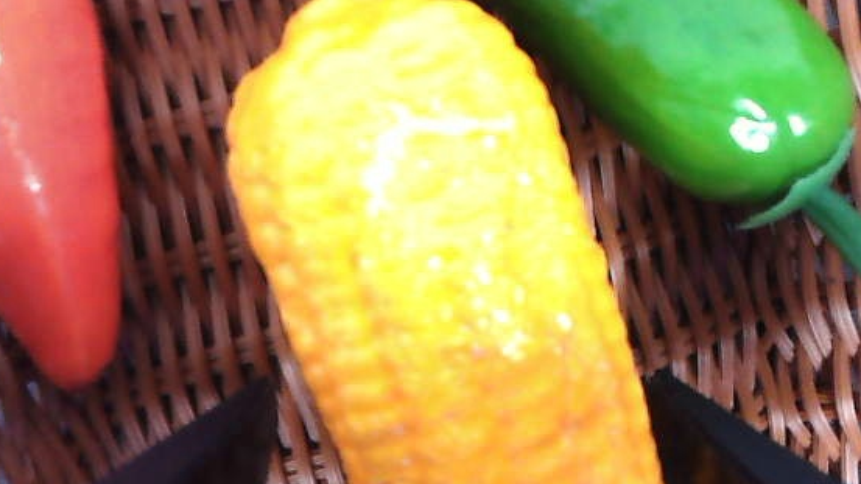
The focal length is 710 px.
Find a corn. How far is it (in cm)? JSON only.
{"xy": [438, 299], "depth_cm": 8.8}
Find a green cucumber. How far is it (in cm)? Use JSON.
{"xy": [642, 21], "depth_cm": 10.7}
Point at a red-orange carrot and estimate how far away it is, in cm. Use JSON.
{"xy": [25, 129], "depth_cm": 10.6}
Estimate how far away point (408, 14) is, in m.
0.089
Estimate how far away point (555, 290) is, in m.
0.091
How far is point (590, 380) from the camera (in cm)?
9.4
